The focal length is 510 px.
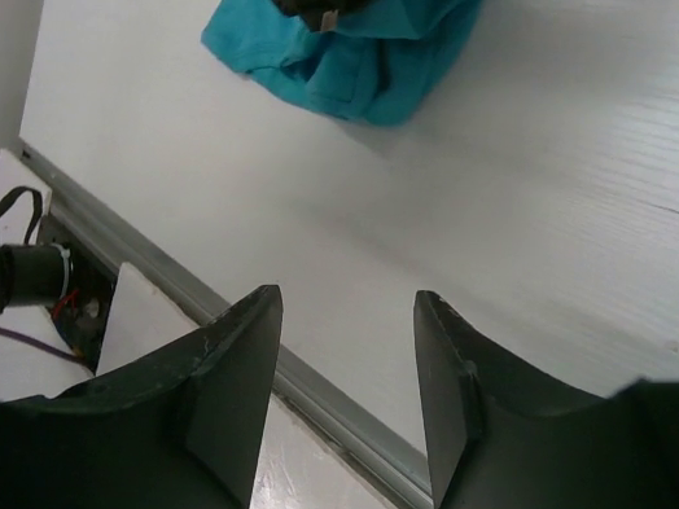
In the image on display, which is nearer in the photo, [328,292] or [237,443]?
[237,443]

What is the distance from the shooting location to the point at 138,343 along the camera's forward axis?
44.9cm

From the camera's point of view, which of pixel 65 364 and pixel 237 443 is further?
pixel 65 364

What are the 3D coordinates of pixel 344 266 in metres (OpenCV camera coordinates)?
(0.003, 0.007, 0.302)

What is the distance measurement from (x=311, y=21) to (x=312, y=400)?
0.714ft

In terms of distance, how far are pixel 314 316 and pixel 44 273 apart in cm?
33.6

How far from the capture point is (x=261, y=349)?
0.422ft

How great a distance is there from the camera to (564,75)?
21.8 centimetres

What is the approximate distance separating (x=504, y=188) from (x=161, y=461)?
0.673 ft

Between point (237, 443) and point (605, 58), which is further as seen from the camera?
point (605, 58)

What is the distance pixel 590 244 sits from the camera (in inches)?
8.25

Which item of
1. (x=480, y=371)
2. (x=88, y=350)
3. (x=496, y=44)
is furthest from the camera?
(x=88, y=350)

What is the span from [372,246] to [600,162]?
127 mm

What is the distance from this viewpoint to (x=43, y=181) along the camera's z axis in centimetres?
61.7

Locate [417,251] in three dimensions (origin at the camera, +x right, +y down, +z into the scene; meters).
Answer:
(0.042, -0.001, 0.268)

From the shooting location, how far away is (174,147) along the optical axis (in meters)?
0.430

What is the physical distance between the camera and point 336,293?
1.004ft

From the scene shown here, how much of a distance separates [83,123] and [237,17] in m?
0.275

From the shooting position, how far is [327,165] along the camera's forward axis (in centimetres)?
31.2

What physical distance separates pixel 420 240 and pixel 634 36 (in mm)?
132

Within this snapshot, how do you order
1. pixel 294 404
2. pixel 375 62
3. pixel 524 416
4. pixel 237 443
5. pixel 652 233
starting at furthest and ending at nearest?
pixel 294 404
pixel 375 62
pixel 652 233
pixel 237 443
pixel 524 416

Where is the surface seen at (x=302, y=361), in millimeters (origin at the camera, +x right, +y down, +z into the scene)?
(-23, 68, 325)

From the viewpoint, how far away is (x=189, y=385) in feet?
0.263
